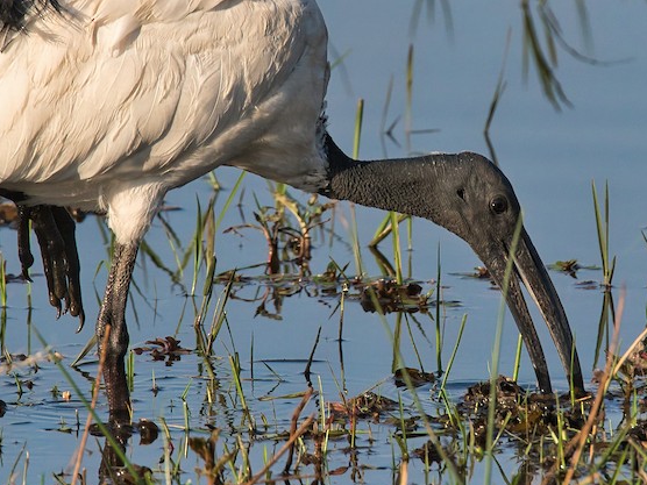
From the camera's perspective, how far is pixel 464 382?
11373 millimetres

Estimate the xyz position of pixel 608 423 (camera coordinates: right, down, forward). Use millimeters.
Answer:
(752, 480, 10697)

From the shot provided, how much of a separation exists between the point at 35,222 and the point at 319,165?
0.88 metres

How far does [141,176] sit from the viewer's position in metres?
11.4

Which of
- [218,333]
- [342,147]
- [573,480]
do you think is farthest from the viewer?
[342,147]

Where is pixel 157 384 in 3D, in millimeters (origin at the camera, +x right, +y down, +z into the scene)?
(-470, 402, 11459)

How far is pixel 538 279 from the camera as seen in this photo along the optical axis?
11553 mm

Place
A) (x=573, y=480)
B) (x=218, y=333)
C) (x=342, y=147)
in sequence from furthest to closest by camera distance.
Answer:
(x=342, y=147) → (x=218, y=333) → (x=573, y=480)

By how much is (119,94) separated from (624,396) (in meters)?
1.58

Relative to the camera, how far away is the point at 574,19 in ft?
58.7

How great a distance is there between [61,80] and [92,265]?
2.78 m

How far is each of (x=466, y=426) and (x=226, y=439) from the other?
0.68 metres

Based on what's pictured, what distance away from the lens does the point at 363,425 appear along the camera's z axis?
1056cm

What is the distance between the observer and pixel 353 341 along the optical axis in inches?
478

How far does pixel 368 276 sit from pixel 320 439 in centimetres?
314

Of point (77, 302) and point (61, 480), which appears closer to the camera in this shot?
point (61, 480)

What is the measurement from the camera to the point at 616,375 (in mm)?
10994

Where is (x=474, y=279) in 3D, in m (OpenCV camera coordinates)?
(0.50, 0.12, 13.37)

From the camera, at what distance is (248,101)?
11.2 m

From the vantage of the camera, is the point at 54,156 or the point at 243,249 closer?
the point at 54,156

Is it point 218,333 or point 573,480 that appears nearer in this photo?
point 573,480

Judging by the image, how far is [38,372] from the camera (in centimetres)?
1152

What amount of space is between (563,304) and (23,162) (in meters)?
2.38
